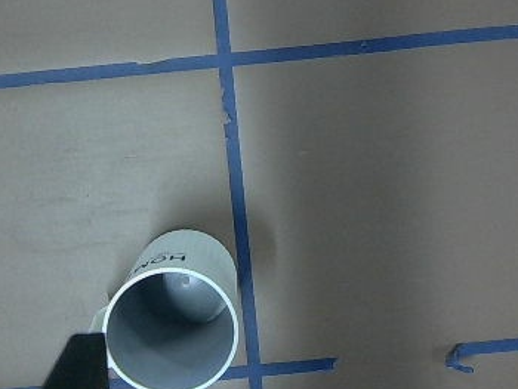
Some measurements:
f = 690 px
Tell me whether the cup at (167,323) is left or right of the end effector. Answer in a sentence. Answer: With the gripper as reference, the cup at (167,323) sits to the left.
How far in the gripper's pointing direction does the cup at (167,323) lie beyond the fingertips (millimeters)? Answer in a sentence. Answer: Ignoring sideways offset, the cup at (167,323) is ahead of the fingertips along the gripper's pointing direction by 338 millimetres.
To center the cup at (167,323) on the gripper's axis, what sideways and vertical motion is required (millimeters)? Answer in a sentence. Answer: The in-plane displacement from the gripper axis to the cup at (167,323) amounts to 83 millimetres left and 145 millimetres down.
